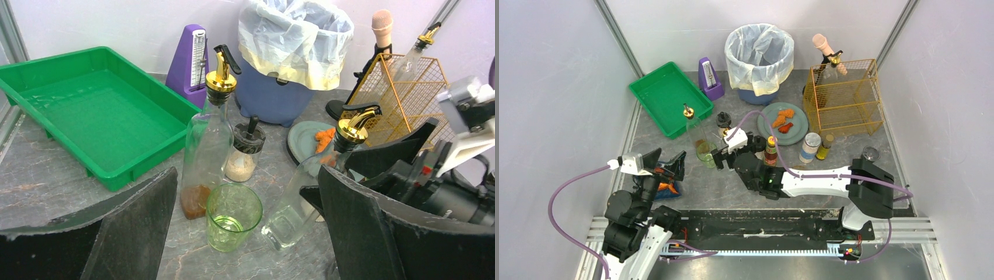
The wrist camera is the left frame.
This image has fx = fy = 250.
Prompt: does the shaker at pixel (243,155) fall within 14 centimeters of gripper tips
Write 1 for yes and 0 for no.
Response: 0

